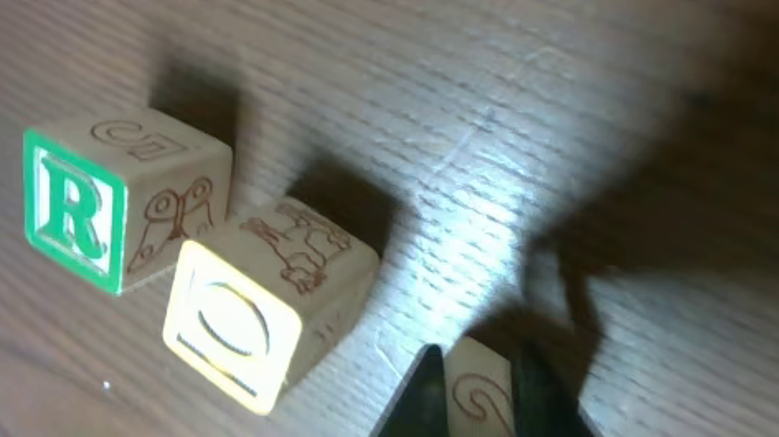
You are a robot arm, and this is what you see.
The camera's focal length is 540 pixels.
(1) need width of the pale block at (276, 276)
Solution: 3.7 cm
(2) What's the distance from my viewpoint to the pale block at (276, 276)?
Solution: 10.4 cm
